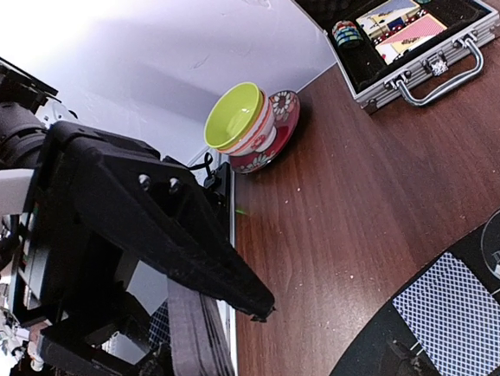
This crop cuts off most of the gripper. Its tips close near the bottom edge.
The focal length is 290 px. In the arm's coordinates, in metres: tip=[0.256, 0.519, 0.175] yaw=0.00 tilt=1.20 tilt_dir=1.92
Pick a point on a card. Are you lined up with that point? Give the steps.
Card: pixel (423, 29)
Spot straight below the gripper: (413, 368)
Offset right in the image ~ 0.143 m
Offset up in the image ~ 0.328 m
Image right, in the arm's axes = (cos(yaw), sin(yaw)) = (cos(0.00), sin(0.00)) = (1.000, 0.000)
Image up, in the arm's axes = (-sin(yaw), cos(yaw)) = (0.000, 1.000)
Move = offset right * image right + offset up * image up = 0.143 * (1.000, 0.000) + 0.328 * (0.000, 1.000) = (0.143, 0.328) m
New position = tip + move = (0.256, 0.519) + (0.143, 0.328) = (0.399, 0.847) m
Length of the move = sqrt(0.143**2 + 0.328**2) = 0.358 m
Lined up (within 0.02 m)? 0.358 >= 0.02, so no
